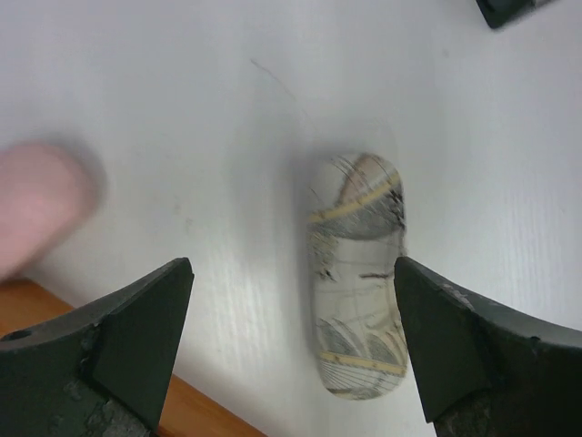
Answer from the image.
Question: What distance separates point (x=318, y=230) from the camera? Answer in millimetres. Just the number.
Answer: 213

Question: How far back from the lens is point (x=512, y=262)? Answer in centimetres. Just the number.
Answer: 24.7

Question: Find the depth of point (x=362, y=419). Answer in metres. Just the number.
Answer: 0.256

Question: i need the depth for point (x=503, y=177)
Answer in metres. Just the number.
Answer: 0.243

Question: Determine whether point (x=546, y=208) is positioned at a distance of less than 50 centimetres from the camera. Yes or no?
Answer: yes

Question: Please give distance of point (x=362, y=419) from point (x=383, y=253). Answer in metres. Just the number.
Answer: 0.133

